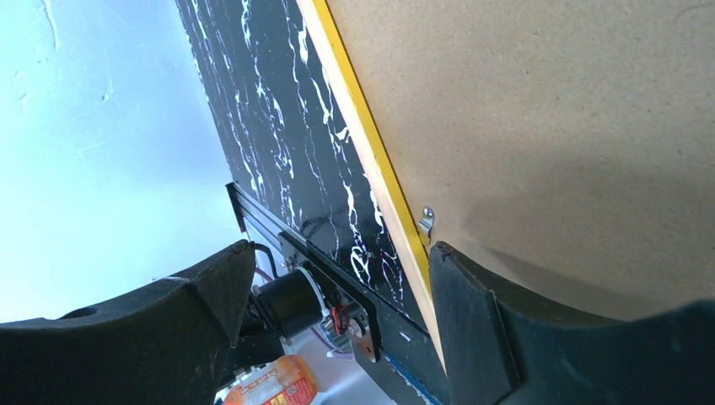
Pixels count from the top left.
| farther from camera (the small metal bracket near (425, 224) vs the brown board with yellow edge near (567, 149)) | the small metal bracket |
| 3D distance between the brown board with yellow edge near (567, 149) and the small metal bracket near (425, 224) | 8.2 centimetres |
